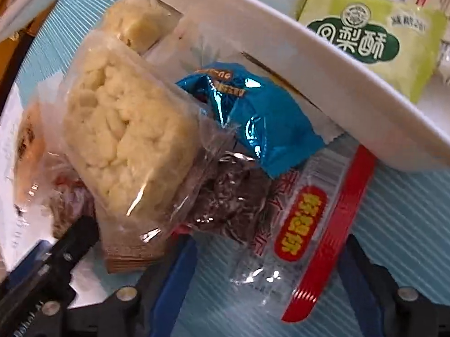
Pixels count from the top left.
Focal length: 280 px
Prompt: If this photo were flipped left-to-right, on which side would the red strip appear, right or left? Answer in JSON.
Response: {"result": "left"}

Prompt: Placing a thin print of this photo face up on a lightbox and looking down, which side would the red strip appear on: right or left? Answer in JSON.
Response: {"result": "right"}

